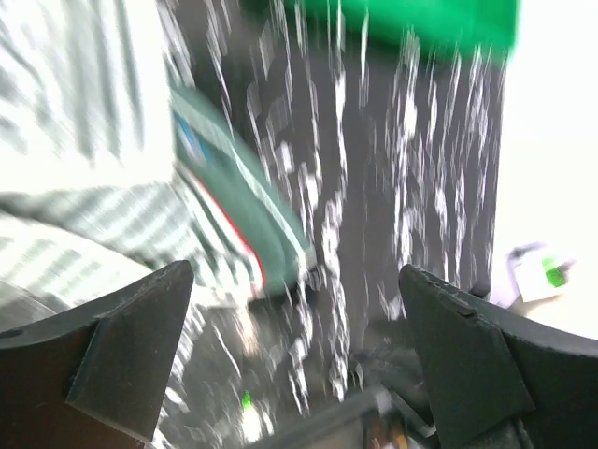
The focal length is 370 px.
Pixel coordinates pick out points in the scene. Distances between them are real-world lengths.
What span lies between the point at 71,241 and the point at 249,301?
163 mm

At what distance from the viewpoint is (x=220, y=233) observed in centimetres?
32.8

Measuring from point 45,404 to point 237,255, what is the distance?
10.62 inches

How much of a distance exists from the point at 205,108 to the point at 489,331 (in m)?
0.284

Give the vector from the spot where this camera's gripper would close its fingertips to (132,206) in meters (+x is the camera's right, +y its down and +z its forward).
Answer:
(-0.128, -0.036, 0.132)

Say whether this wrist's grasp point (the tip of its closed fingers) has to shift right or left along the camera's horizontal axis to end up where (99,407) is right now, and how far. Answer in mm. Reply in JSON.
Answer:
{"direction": "left", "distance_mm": 43}

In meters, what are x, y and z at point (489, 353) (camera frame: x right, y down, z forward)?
(0.043, 0.028, 0.082)

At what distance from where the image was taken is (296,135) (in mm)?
367

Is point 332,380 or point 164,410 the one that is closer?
point 164,410

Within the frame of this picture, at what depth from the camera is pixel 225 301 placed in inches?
13.44

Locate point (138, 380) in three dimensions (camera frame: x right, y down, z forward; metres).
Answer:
(-0.045, 0.043, 0.101)

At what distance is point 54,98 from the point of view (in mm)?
243

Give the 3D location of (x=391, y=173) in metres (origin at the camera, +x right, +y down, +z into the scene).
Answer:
(0.116, -0.069, 0.462)

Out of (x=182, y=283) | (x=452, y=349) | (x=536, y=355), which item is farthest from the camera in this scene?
(x=182, y=283)

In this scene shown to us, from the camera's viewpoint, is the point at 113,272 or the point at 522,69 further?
the point at 522,69

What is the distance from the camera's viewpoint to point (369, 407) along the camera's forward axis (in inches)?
19.36

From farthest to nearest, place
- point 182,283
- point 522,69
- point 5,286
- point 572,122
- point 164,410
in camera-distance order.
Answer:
1. point 522,69
2. point 572,122
3. point 164,410
4. point 5,286
5. point 182,283

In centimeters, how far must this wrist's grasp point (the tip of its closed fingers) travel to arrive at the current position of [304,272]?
24.7

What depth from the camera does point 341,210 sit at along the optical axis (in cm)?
41.6

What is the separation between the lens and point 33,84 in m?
0.236

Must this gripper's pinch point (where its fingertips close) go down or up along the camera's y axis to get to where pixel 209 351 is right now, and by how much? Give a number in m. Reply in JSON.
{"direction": "down", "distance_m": 0.095}

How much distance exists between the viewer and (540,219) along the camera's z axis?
644mm

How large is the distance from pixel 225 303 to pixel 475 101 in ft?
1.597

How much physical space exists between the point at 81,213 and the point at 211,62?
16.0cm

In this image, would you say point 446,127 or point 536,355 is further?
point 446,127

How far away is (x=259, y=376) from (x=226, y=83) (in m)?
0.286

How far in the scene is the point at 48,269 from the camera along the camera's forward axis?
253 mm
